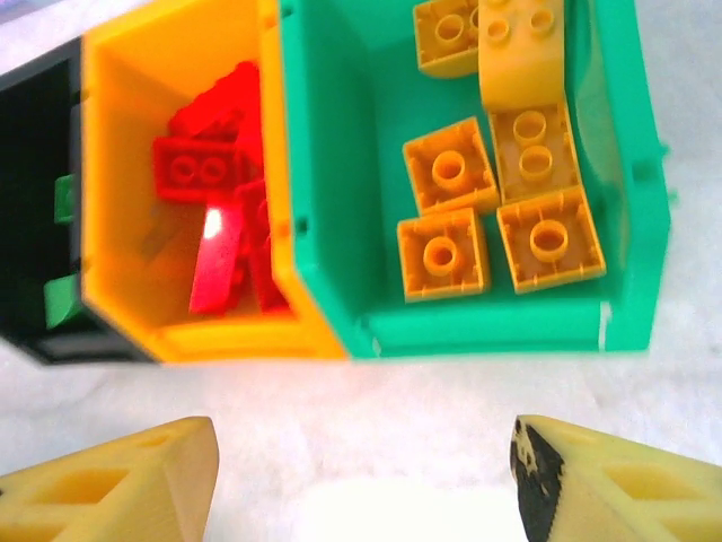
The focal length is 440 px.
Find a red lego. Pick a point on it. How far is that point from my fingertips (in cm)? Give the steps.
Where the fingertips would meet: at (362, 439), depth: about 9.3 cm
Red lego: at (196, 172), depth: about 25.4 cm
Ahead = object depth - fingertip depth = 25.4 - 9.3 = 16.1 cm
Right of the fingertips: about -9.3 cm
Down from the fingertips: about -9.3 cm
Straight-line distance = sqrt(ahead^2 + right^2 + down^2) = sqrt(16.1^2 + (-9.3)^2 + (-9.3)^2) = 20.8 cm
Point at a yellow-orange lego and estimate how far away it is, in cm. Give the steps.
Location: (553, 248)
Opposite edges: (540, 197), (562, 284)
Apparent size = sqrt((562 - 540)^2 + (284 - 197)^2) = 90 px
Real size: about 3.3 cm
Depth = focal length * real size / apparent size = 440 * 3.3 / 90 = 16.1 cm
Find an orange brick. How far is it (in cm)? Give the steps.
Location: (447, 160)
Opposite edges: (437, 131), (460, 208)
Apparent size = sqrt((460 - 437)^2 + (208 - 131)^2) = 80 px
Real size: about 3.4 cm
Depth = focal length * real size / apparent size = 440 * 3.4 / 80 = 18.7 cm
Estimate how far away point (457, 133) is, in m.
0.182
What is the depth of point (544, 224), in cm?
16.7
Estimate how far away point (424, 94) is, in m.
0.229
